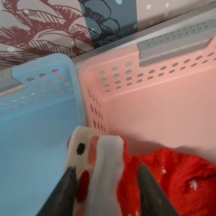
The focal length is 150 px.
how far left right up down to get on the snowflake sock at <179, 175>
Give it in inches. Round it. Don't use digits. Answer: Three inches to the right, then two inches down.
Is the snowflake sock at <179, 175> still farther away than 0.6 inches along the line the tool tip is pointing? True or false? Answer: True.
